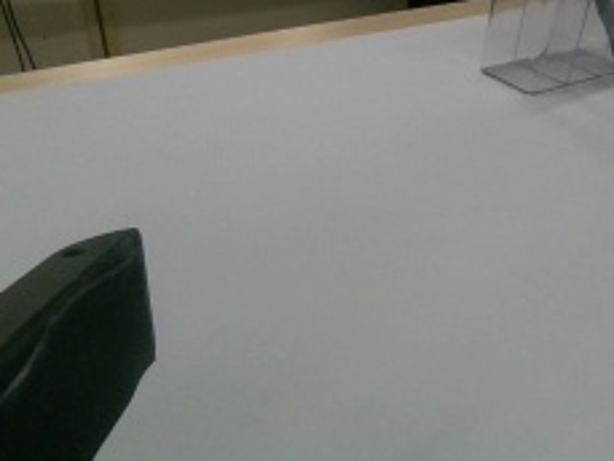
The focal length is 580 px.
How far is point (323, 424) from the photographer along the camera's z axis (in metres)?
0.20

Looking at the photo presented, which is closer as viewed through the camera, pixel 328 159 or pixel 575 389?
pixel 575 389

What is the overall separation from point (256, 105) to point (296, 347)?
0.711 ft

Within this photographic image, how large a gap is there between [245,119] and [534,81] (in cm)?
21.8

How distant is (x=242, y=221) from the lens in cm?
29.5

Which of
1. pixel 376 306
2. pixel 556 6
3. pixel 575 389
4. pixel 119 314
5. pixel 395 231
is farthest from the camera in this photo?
pixel 556 6

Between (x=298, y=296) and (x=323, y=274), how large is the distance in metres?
0.02

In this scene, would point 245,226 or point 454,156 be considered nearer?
point 245,226

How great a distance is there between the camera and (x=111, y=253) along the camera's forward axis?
86 millimetres

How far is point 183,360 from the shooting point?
0.742 ft

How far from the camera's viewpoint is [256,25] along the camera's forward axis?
1.69 metres

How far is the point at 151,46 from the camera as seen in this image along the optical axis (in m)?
1.55

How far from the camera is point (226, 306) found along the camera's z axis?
248 mm

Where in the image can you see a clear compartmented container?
(567, 12)

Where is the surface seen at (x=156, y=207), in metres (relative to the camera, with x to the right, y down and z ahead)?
(-0.076, -0.012, 0.305)

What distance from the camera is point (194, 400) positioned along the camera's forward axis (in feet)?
0.69

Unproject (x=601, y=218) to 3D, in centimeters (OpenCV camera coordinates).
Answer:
(15.9, -0.6, 29.9)

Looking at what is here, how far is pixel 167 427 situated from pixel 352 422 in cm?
6.3
